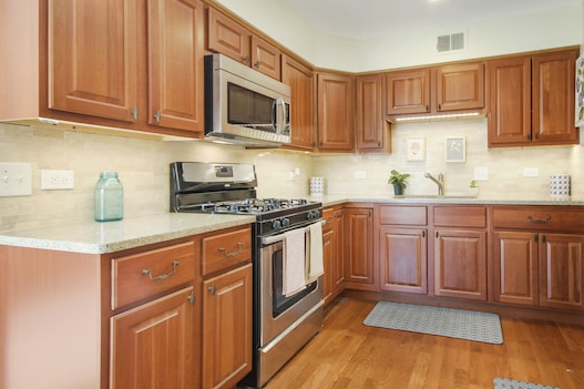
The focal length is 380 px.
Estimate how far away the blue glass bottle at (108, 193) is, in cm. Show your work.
Edge pixels: (108, 171), (108, 221)
Physical span ~ 23.4 cm
Apparent span = 221 - 171 = 50 px
Depth = focal length * physical span / apparent span = 380 * 23.4 / 50 = 177.8 cm
